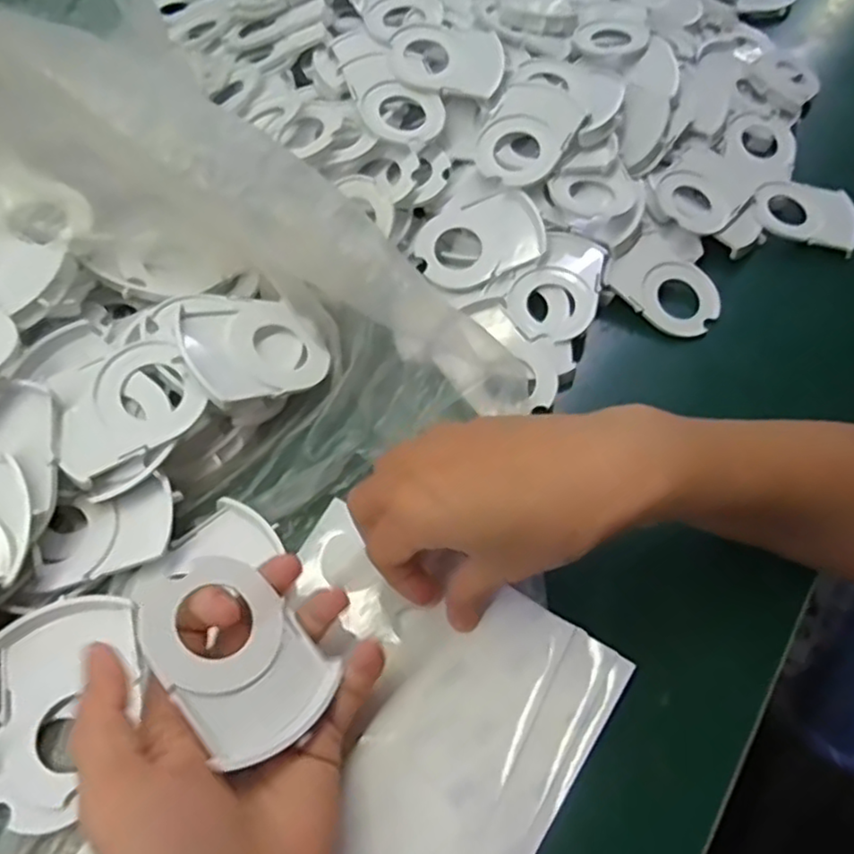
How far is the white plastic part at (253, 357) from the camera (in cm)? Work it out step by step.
Edge pixels: (180, 350), (328, 351)
Actual size ~ 7.7 cm
Size in the image = sqrt((328 - 180)**2 + (351 - 350)**2) = 148 px
Focal length ~ 670 px
Distance = focal length * actual size / size in the image = 670 * 7.7 / 148 = 34.9 cm
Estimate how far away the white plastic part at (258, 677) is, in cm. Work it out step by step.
Edge pixels: (186, 563), (299, 740)
Actual size ~ 8.2 cm
Size in the image = sqrt((299 - 186)**2 + (740 - 563)**2) = 210 px
Distance = focal length * actual size / size in the image = 670 * 8.2 / 210 = 26.2 cm
